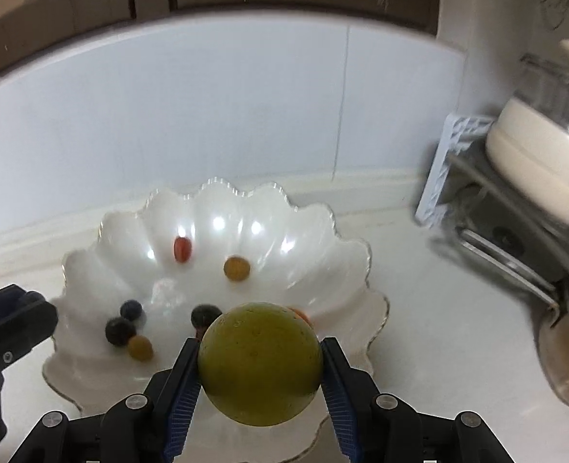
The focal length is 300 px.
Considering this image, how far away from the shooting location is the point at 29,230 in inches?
11.13

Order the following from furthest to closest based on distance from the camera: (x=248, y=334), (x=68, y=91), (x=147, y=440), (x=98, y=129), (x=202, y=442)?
(x=98, y=129)
(x=68, y=91)
(x=202, y=442)
(x=248, y=334)
(x=147, y=440)

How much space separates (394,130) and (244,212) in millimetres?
219

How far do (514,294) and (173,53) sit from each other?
1.589 feet

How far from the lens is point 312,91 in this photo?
0.973ft

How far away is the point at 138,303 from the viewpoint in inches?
10.03

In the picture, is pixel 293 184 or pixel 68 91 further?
pixel 293 184

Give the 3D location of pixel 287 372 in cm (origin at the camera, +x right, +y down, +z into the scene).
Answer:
(0.2, 4.5, 8.8)

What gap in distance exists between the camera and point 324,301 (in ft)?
0.846

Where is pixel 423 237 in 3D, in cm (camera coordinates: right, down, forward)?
(19.1, 0.4, 38.0)

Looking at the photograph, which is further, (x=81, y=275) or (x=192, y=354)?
(x=81, y=275)

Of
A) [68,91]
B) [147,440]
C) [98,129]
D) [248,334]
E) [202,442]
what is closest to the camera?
[147,440]

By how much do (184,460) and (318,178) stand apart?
32.9cm

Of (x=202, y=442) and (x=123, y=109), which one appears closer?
(x=202, y=442)

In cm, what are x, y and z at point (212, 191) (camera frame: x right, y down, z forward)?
(-7.8, -4.5, 31.9)

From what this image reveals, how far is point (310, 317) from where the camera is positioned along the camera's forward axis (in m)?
0.257

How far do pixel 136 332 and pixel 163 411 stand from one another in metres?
0.208

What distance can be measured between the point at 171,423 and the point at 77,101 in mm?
299

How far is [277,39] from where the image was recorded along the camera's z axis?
0.250 meters

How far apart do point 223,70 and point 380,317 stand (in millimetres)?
259

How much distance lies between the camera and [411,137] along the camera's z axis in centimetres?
36.7

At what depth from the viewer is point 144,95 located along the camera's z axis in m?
0.248

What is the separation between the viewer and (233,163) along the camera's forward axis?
329 mm
